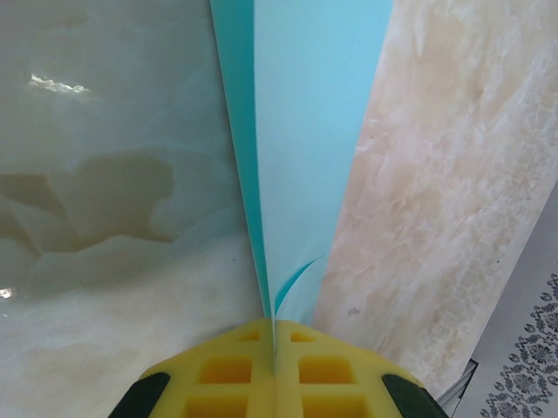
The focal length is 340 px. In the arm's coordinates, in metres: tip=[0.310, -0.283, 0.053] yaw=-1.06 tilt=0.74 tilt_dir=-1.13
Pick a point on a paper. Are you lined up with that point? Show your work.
Paper: at (299, 60)
Spot straight below the gripper: (202, 272)
Error right in the image: about 0.040 m
Error up in the image: about 0.065 m
Image right, in the arm's axes = (cos(yaw), sin(yaw)) = (cos(-1.06), sin(-1.06)) = (0.489, -0.872)
Image up, in the arm's axes = (-sin(yaw), cos(yaw)) = (0.872, 0.489)
Move = error right * image right + error up * image up = 0.040 * (0.489, -0.872) + 0.065 * (0.872, 0.489) = (0.076, -0.003) m
Goal = tip + move = (0.310, -0.283) + (0.076, -0.003) = (0.386, -0.286) m
Length of the move = sqrt(0.076^2 + (-0.003)^2) = 0.076 m
Lined up (within 0.02 m)? 0.076 >= 0.02, so no
